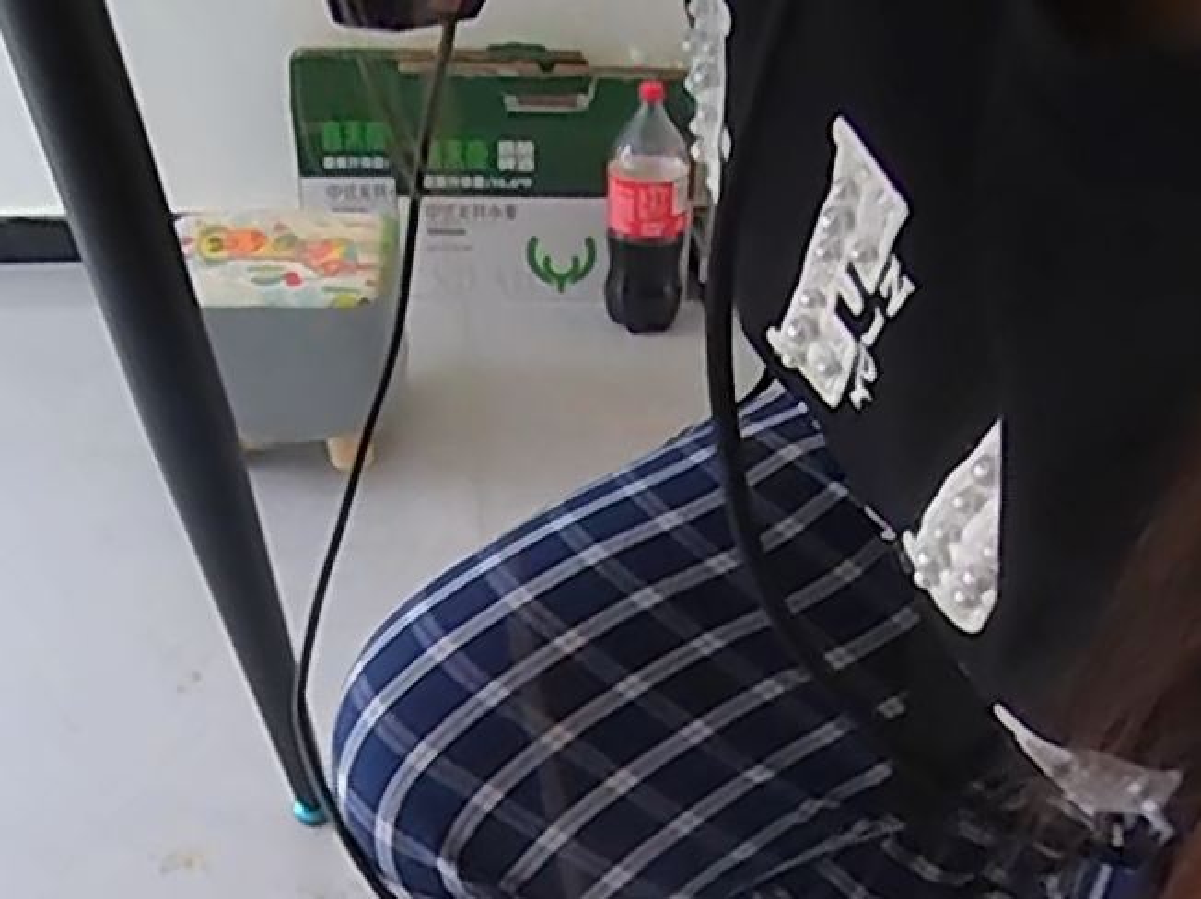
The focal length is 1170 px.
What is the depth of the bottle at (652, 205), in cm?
157.9
